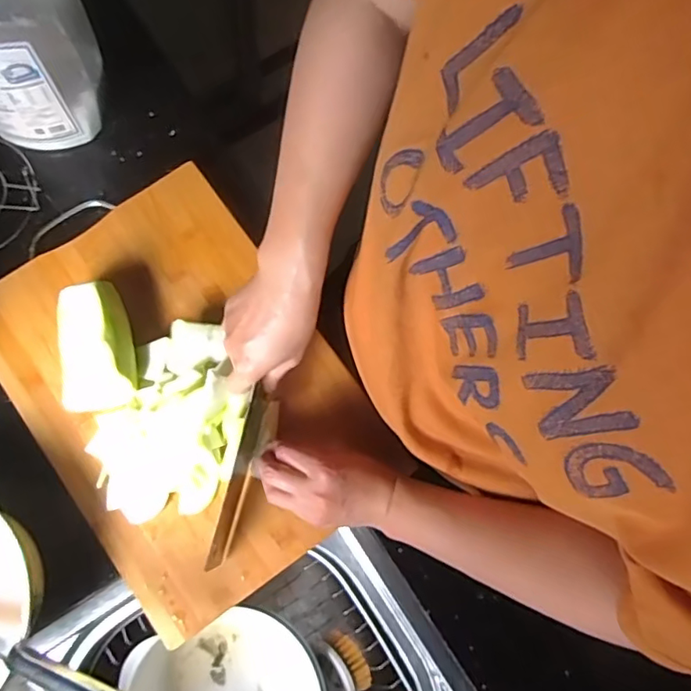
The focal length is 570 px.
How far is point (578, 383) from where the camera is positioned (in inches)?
10.11

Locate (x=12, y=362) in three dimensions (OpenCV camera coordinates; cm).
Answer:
(-32.7, 1.7, 52.8)

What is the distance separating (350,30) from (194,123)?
4.546 feet

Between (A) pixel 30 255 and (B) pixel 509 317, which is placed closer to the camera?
(B) pixel 509 317

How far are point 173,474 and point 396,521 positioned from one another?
8.05 inches

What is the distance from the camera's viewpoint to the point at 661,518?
0.897 ft

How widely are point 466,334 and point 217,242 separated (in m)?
0.35

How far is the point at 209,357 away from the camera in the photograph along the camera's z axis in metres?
0.54

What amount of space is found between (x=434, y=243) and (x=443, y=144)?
0.187ft

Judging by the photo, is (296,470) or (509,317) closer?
(509,317)

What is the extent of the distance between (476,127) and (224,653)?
60.9cm

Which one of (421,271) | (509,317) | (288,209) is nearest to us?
(509,317)

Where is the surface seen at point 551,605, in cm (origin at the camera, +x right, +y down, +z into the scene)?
(14.3, 18.3, 40.1)

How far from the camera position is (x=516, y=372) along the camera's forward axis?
28.6 centimetres

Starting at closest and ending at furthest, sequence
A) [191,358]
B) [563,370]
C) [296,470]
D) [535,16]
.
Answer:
[535,16] < [563,370] < [296,470] < [191,358]

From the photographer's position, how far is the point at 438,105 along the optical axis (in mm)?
278

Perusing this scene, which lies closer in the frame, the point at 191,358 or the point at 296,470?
the point at 296,470

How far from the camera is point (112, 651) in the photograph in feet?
1.81

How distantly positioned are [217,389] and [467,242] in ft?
0.98

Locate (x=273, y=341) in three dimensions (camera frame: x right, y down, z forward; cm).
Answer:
(-5.8, -0.2, 43.8)

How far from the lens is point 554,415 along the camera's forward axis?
27.2cm

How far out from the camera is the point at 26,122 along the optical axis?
0.57 meters

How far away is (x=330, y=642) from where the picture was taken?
587 mm
